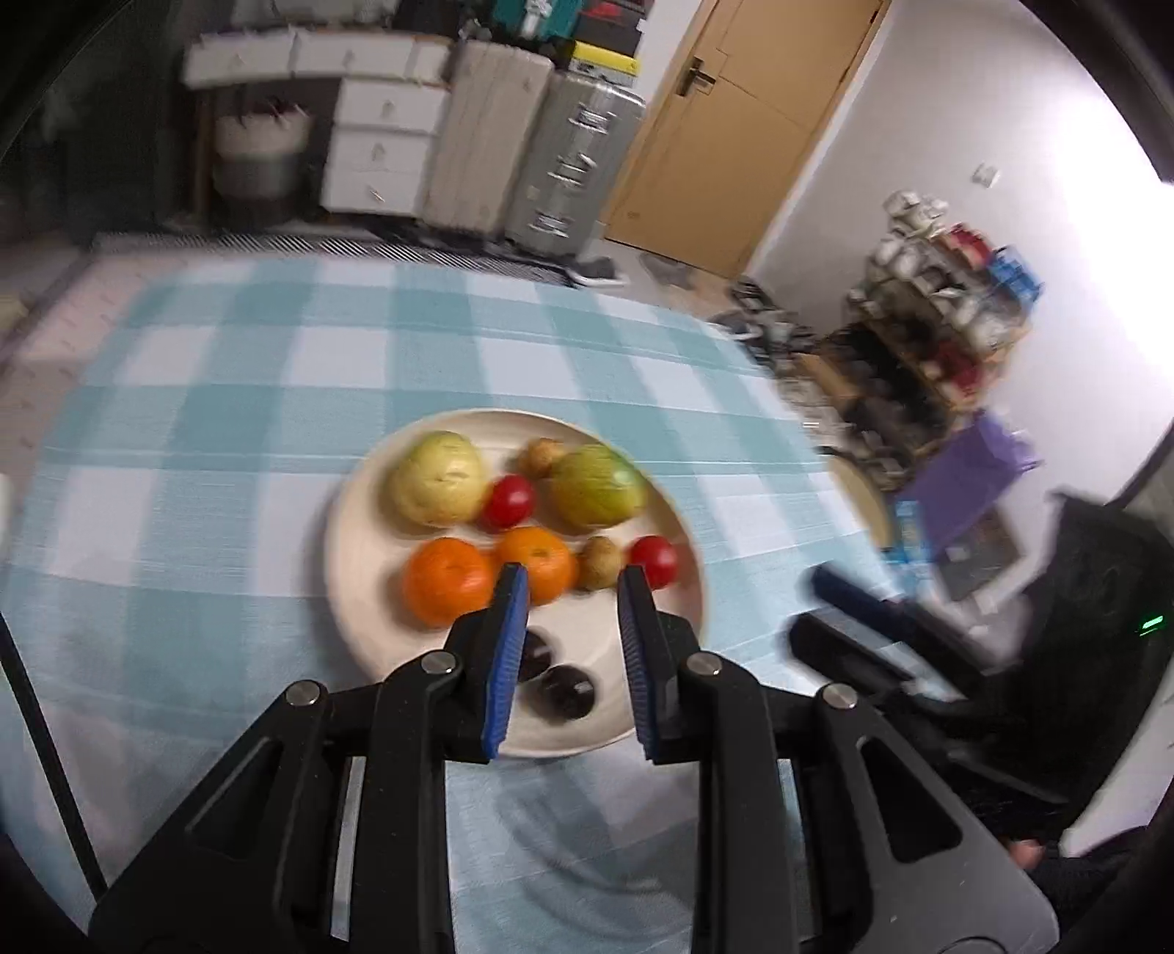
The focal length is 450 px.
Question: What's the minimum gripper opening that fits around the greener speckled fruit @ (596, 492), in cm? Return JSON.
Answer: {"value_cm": 5.4}

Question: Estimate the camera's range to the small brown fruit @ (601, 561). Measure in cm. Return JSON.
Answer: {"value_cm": 25.3}

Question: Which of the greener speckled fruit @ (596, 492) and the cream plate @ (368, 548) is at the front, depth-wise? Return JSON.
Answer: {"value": "cream plate"}

